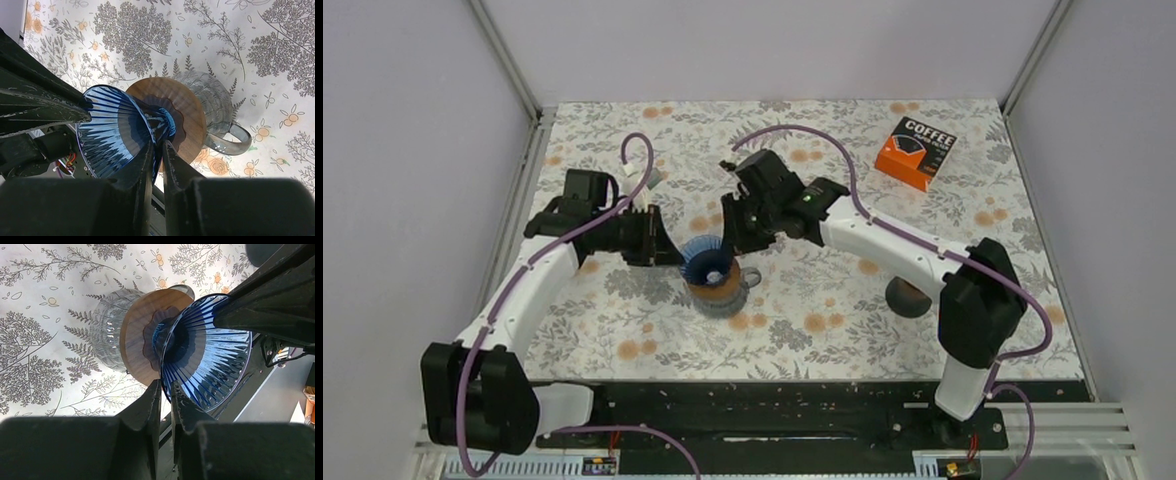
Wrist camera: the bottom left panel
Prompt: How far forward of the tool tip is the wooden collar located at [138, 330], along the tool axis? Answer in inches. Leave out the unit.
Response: 2.0

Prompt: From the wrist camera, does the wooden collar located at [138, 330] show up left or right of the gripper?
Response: left

